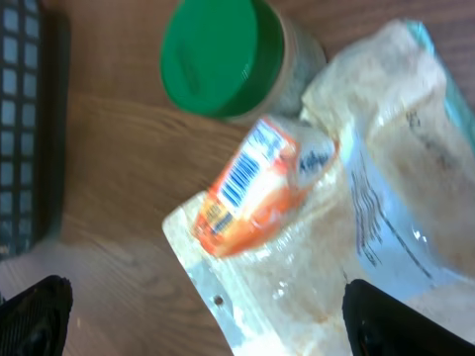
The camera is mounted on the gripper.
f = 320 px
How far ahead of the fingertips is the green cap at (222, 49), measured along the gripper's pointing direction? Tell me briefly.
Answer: Roughly 0.090 m ahead of the tips.
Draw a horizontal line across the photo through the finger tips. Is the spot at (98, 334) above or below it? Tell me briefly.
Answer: In the photo, the spot at (98, 334) is below the finger tips.
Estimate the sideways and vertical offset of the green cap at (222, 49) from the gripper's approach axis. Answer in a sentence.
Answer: The gripper should go 0.003 m right and 0.063 m up.
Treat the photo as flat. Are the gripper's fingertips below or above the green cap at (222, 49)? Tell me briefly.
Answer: In the photo, the gripper's fingertips are below the green cap at (222, 49).
